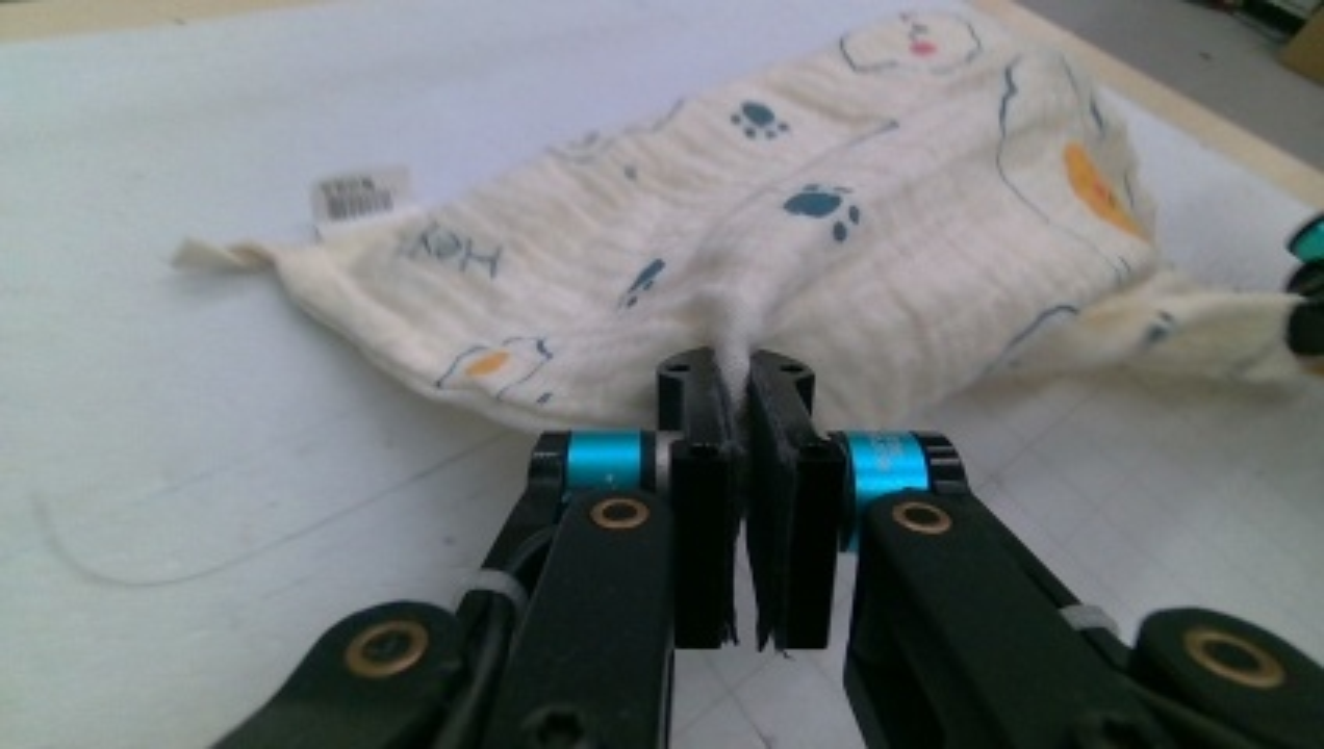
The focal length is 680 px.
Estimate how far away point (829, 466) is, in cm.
7.9
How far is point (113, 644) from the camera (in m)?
0.130
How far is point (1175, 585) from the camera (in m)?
0.180
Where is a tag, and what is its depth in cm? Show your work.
Location: (360, 198)
Endpoints: (314, 212), (410, 182)
Apparent size = √((410 − 314)² + (212 − 182)²) = 101 px
Actual size ≈ 3.1 cm
Distance = focal length × actual size / apparent size = 680 × 3.1 / 101 = 20.9 cm
